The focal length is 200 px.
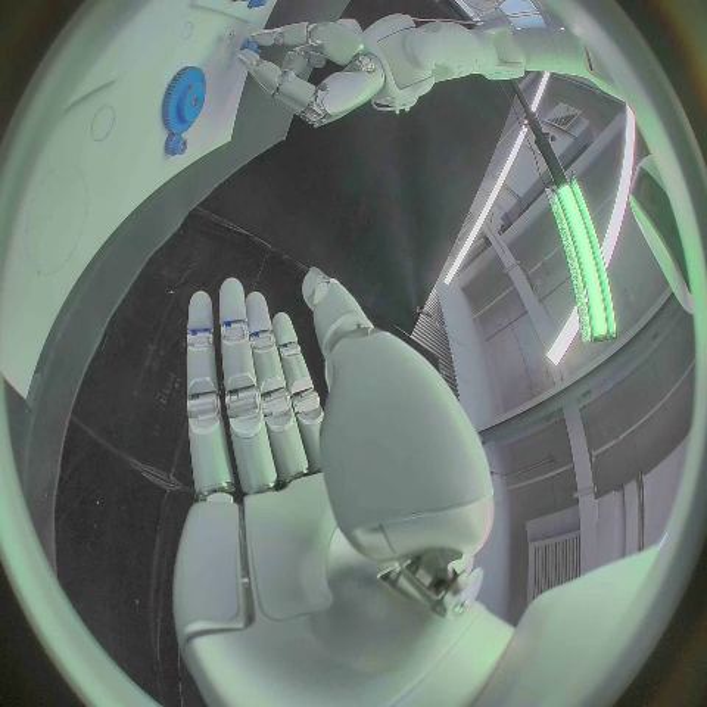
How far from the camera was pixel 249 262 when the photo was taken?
2.568 feet

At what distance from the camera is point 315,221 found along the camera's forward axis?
83.2 cm

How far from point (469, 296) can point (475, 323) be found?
0.417m

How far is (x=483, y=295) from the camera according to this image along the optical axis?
257.1 centimetres

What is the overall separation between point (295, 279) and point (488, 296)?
2.889 meters

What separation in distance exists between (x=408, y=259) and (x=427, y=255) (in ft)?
0.387

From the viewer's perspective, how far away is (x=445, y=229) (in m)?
0.920

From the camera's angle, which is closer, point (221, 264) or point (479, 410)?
point (221, 264)

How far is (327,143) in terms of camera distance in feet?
2.112

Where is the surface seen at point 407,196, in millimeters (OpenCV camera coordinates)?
(291, -594, 810)

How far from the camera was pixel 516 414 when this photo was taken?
1385mm

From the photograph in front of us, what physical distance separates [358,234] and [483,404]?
1.951m

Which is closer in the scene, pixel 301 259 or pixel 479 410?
pixel 301 259

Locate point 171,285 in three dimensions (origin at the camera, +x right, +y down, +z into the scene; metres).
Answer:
(-0.655, -0.202, 0.558)

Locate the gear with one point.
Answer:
[183,93]

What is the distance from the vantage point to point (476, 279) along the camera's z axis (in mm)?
2663

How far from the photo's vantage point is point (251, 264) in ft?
2.573

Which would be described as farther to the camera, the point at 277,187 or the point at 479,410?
the point at 479,410
